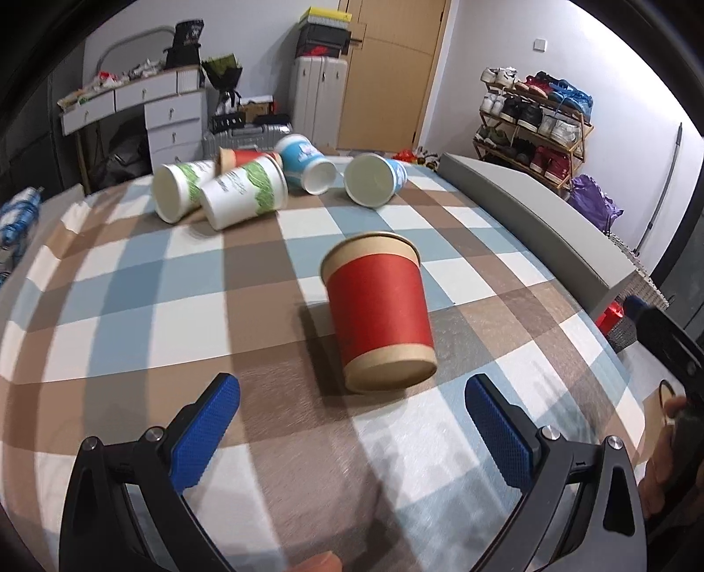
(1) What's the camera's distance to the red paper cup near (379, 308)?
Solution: The depth is 0.141 meters.
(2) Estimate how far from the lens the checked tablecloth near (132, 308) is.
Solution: 0.172 meters, roughly.
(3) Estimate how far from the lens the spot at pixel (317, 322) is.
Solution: The camera is 0.197 meters from the spot at pixel (317, 322).
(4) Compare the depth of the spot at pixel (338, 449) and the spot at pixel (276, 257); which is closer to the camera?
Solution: The spot at pixel (338, 449) is nearer the lens.
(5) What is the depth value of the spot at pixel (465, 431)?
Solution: Depth: 0.150 meters.
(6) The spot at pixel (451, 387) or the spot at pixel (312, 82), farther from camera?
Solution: I'd go with the spot at pixel (312, 82).
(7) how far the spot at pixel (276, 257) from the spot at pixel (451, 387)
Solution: They're about 0.184 meters apart.
